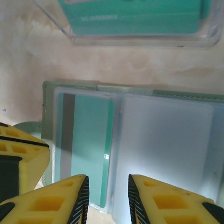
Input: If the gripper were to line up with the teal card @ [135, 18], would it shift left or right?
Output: Right, I think.
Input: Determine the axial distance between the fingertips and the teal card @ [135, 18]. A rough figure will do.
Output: The teal card @ [135, 18] is 2 in ahead.
